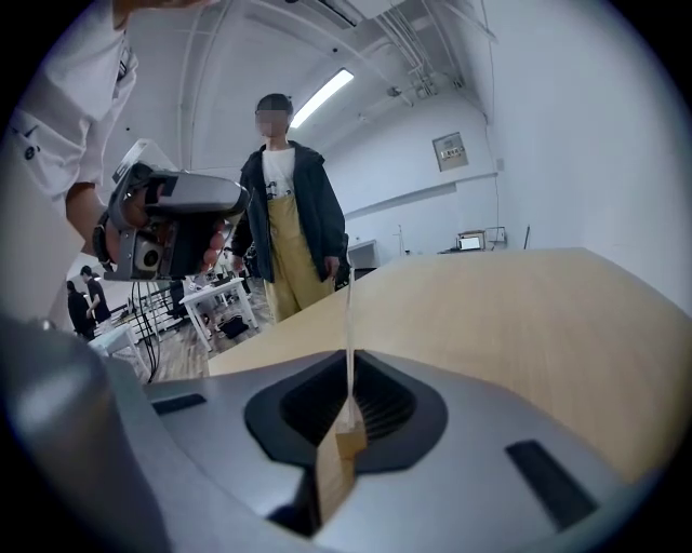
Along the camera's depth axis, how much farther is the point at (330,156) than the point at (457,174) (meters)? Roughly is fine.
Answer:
1.3 m
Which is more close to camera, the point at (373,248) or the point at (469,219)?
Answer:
the point at (469,219)
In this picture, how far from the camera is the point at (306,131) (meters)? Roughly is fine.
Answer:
2.6 m
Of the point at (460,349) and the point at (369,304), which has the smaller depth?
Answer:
the point at (460,349)
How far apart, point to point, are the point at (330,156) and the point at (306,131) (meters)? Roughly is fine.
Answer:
0.8 m
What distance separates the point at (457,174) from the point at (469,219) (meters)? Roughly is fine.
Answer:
0.7 m
